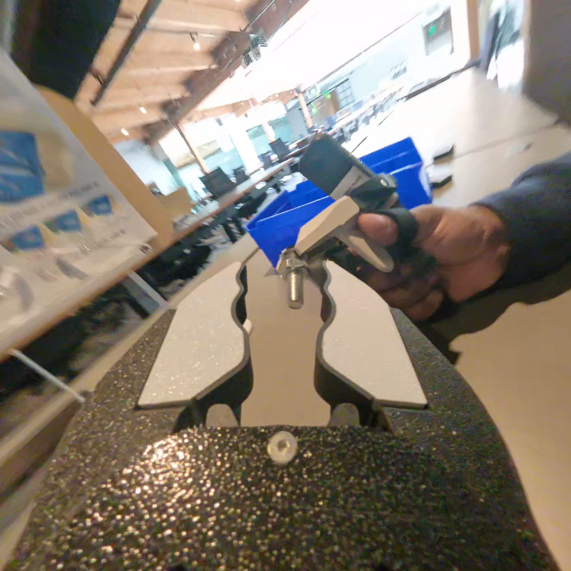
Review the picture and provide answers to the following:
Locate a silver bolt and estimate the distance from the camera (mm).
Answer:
(295, 290), 137 mm

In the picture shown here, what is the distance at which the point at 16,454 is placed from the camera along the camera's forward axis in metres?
0.340

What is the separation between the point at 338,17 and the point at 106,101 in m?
4.863

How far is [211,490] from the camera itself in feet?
0.141

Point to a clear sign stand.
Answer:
(46, 216)

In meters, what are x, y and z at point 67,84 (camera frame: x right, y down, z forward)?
(-2.418, -2.227, 2.652)

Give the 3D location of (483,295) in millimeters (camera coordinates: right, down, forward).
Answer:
(185, 9, 223)

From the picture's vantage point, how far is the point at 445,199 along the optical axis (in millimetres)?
403

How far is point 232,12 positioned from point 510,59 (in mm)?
4840

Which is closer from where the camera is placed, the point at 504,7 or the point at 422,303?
the point at 422,303

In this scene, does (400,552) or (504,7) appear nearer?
(400,552)

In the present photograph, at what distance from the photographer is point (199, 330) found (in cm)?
8.2

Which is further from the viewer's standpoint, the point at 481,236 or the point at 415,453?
the point at 481,236

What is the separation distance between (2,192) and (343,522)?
40.3 centimetres

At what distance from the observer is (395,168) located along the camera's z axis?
1.539 ft

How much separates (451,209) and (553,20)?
1660mm

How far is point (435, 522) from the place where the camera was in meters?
0.040

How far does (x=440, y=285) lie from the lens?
0.208 meters

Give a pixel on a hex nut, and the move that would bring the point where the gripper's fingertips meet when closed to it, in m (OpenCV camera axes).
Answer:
(292, 264), offset (0.005, -0.001, 0.001)

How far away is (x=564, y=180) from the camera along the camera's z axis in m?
0.192
